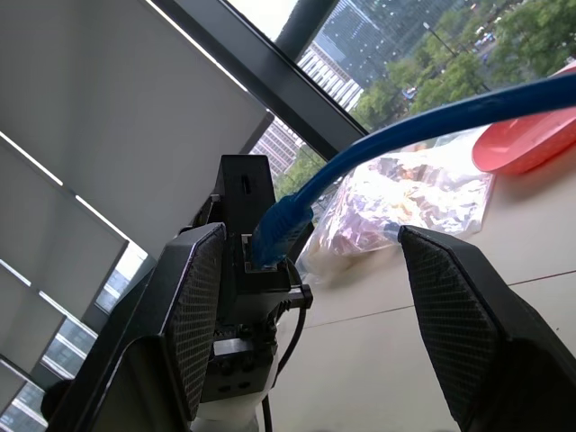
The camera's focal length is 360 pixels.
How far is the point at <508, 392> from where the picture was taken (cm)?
6.1cm
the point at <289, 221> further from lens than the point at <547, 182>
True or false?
false
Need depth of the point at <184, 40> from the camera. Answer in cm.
106.7cm
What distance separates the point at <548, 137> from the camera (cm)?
35.8cm
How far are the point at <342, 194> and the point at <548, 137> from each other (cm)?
34.7cm
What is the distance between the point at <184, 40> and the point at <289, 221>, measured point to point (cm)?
114.5cm
